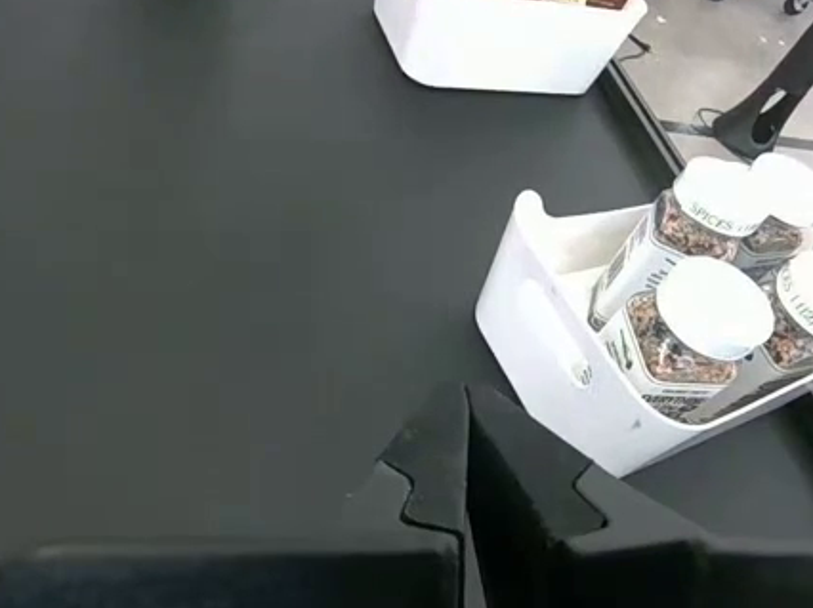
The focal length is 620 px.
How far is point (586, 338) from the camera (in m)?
0.267
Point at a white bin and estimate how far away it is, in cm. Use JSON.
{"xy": [472, 40], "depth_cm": 46.0}
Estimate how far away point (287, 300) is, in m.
0.330
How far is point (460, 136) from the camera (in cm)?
46.2
